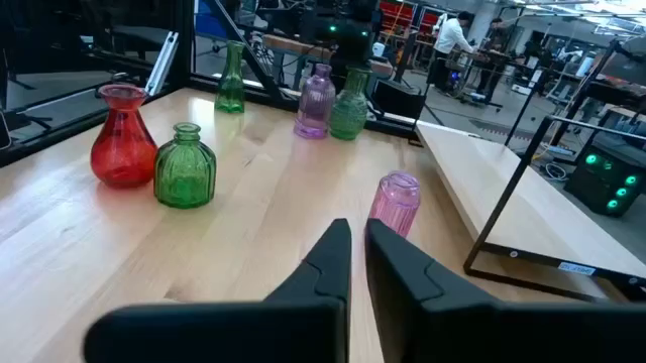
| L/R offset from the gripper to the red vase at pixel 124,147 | 21.8 cm left |
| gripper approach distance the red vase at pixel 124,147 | 23.8 cm |
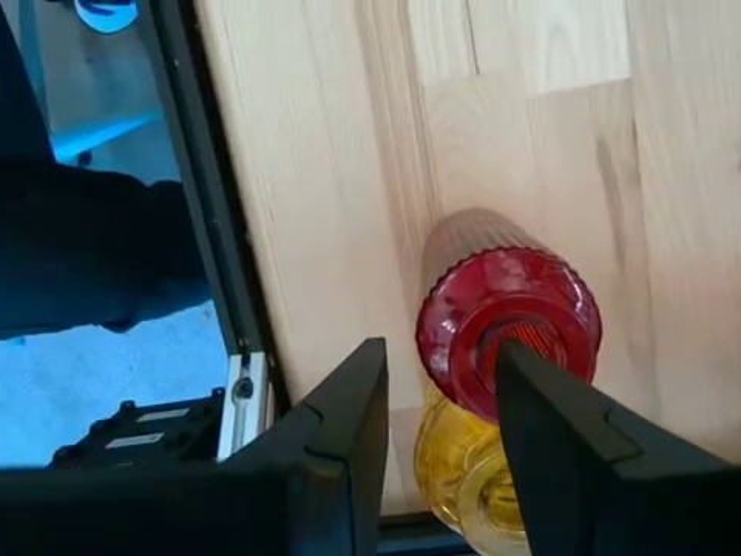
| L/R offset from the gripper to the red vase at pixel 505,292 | 1.5 cm right |
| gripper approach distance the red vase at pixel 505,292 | 1.9 cm |
